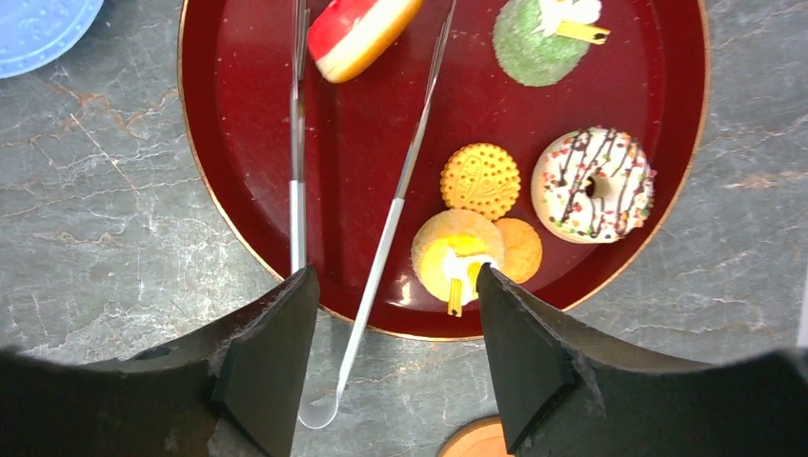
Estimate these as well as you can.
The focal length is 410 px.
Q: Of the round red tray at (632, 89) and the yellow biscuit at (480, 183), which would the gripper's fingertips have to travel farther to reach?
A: The round red tray
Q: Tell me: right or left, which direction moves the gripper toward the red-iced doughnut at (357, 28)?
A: Left
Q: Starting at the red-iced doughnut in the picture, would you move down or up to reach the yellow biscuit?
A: Down
